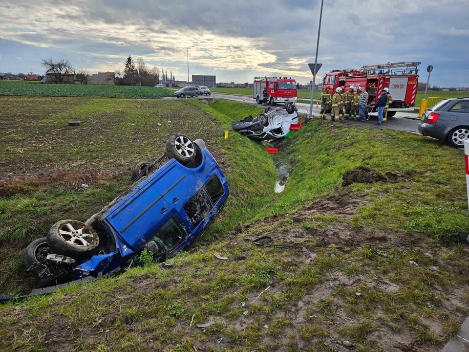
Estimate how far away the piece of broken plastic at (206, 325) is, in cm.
265.2
